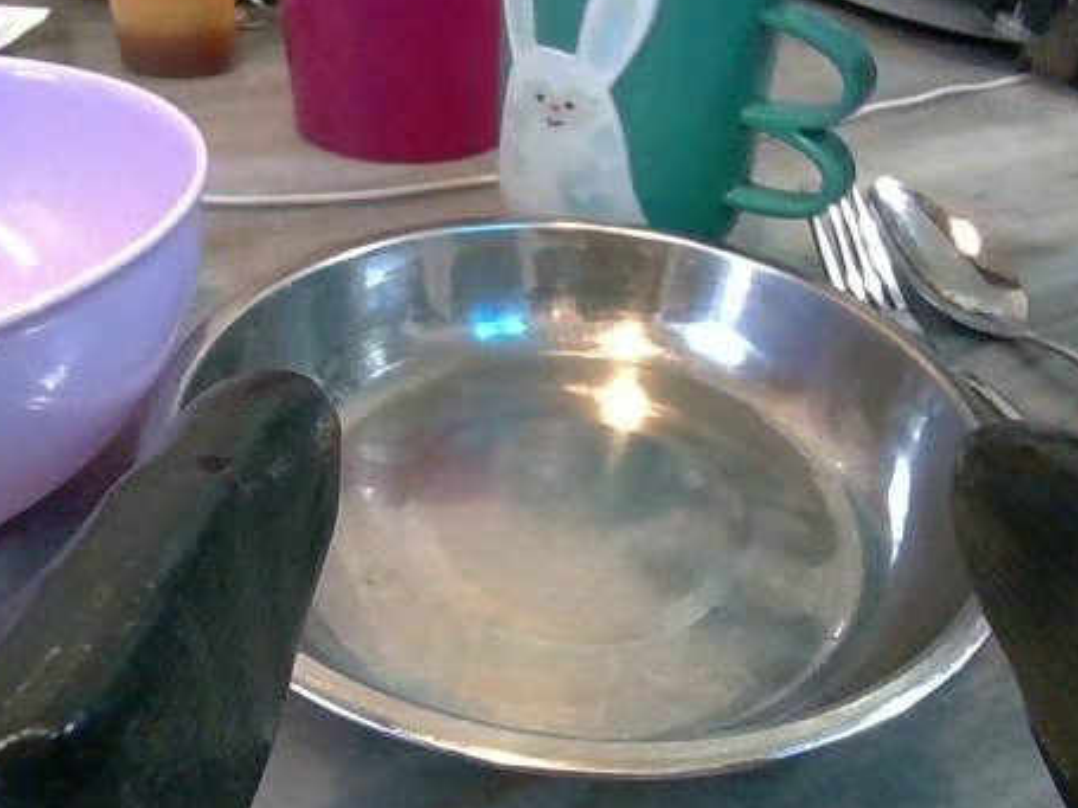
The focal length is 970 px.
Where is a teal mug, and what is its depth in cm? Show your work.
Position in the image: (647, 22)
Edge pixels: (507, 62), (871, 88)
Size in the image = √((871 − 507)² + (88 − 62)²) = 365 px
Physical size ≈ 9.3 cm
Distance = focal length × physical size ÷ size in the image = 970 × 9.3 ÷ 365 = 24.7 cm
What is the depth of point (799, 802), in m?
0.15
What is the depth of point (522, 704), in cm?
15.9
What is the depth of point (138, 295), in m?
0.15
